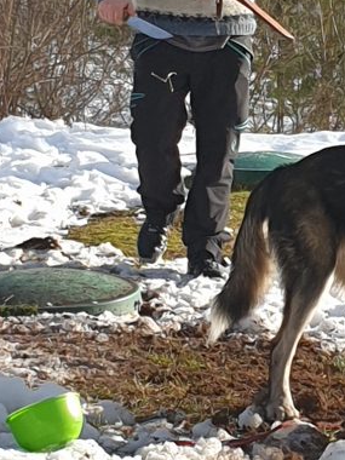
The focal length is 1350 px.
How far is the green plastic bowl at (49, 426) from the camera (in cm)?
437.1
